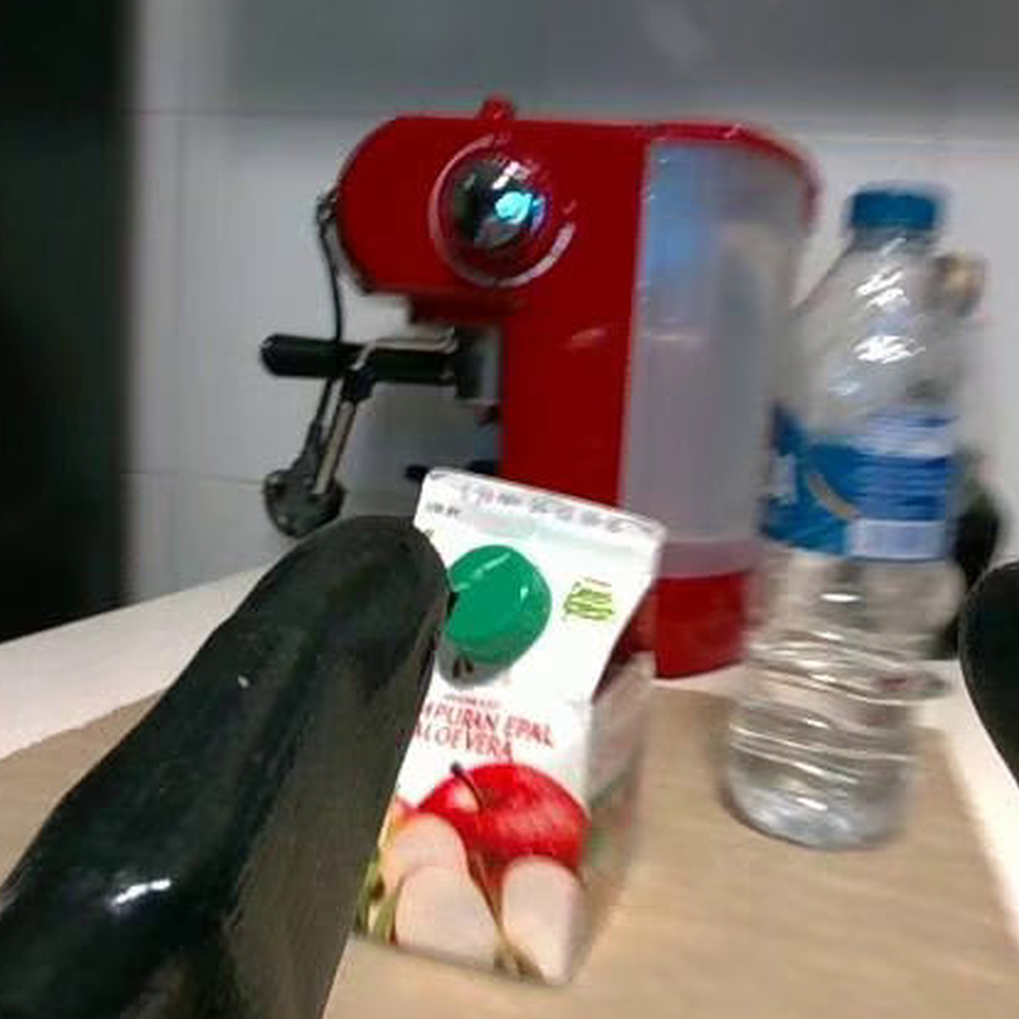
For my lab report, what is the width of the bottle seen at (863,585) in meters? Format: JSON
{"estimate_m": 0.06}
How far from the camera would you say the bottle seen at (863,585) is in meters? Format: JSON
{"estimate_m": 0.30}
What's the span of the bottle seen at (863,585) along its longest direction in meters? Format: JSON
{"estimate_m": 0.21}
